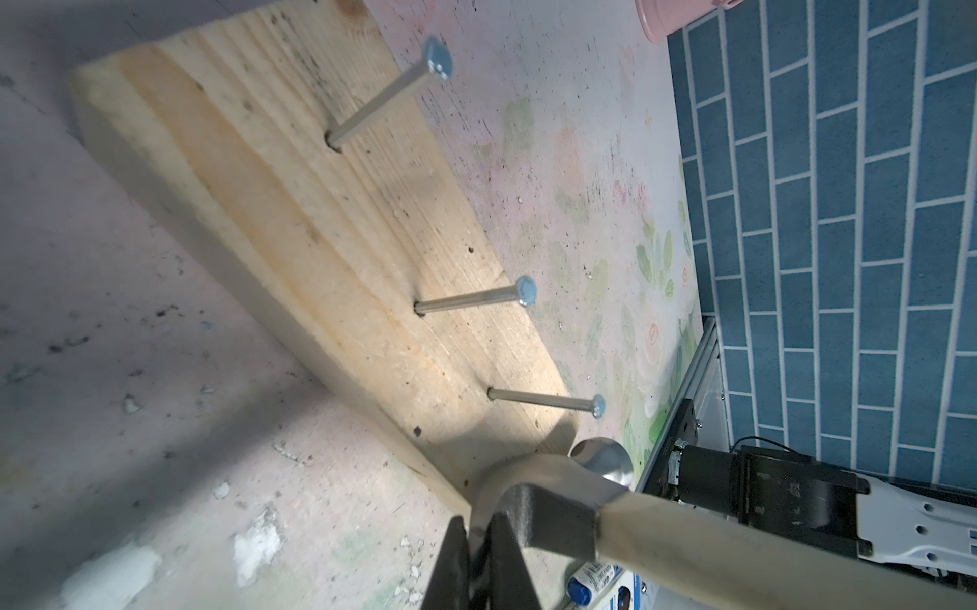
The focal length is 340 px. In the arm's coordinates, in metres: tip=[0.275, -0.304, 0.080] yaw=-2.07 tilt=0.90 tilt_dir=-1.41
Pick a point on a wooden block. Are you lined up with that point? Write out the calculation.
Wooden block: at (331, 236)
Going straight down, the gripper lands at: (361, 458)
Gap right in the picture ≈ -0.030 m
Gap up in the picture ≈ 0.075 m
Picture right, in the arm's axes = (cos(yaw), sin(yaw)) = (cos(-2.07), sin(-2.07)) = (-0.479, -0.878)
Picture up, in the arm's axes = (-sin(yaw), cos(yaw)) = (0.878, -0.479)
Move = gap right × picture right + gap up × picture up = -0.030 × (-0.479, -0.878) + 0.075 × (0.878, -0.479) = (0.080, -0.010) m
Target = tip + move = (0.275, -0.304) + (0.080, -0.010) = (0.355, -0.314) m
Distance to move = √(0.080² + (-0.010)²) = 0.081 m
Lined up (within 0.02 m)? 0.081 ≥ 0.02, so no
